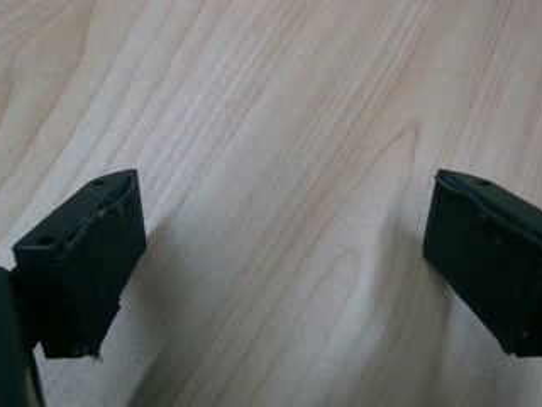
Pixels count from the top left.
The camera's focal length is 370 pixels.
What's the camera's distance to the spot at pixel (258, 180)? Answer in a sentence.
The distance between the lens and the spot at pixel (258, 180) is 11.0 cm.
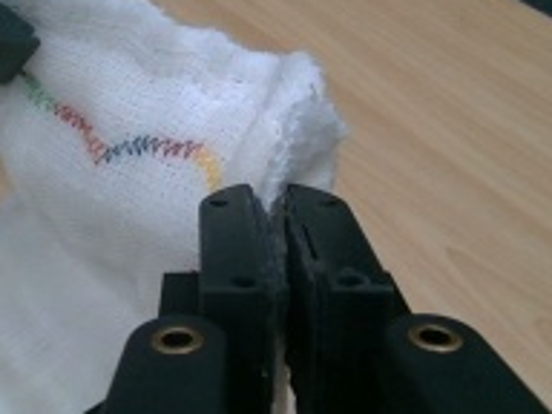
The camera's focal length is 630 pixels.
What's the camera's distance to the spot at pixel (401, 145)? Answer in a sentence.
The distance between the lens and the spot at pixel (401, 145) is 28.2 cm.
